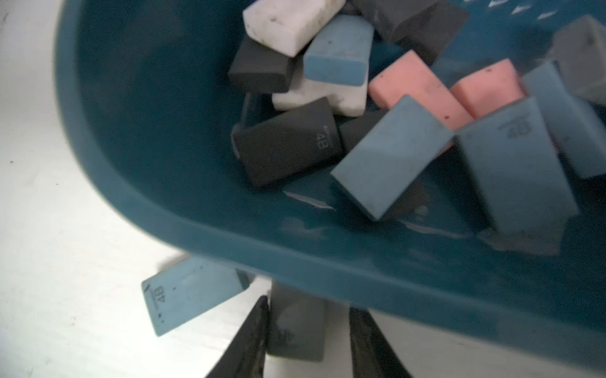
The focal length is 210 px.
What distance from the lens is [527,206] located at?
0.257ft

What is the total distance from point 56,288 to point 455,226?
0.657 ft

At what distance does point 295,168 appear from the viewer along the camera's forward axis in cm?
9.4

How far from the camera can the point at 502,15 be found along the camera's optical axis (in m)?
0.104

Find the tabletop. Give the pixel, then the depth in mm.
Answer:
(65,228), 116 mm

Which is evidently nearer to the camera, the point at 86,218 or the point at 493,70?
the point at 493,70

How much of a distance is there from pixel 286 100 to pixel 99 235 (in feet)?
0.392

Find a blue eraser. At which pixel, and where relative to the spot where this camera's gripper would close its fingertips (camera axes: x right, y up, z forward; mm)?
(189, 294), offset (-52, 6, 0)

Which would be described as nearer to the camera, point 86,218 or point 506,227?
point 506,227

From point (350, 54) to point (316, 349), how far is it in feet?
0.366

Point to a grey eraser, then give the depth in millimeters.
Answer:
[297,330], 89 millimeters

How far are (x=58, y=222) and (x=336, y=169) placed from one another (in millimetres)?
154

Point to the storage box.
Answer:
[147, 130]

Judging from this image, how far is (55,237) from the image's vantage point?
0.116 metres

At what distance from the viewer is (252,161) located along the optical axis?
0.307ft

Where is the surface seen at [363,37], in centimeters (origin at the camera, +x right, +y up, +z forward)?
(2.4, 5.8, 8.8)

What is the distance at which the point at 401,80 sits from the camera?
0.095 meters

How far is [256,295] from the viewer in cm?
10.1

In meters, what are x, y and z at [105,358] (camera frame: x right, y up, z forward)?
(-0.098, -0.078, 0.104)

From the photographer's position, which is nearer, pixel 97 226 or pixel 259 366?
pixel 259 366

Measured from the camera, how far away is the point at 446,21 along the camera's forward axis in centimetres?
9.6
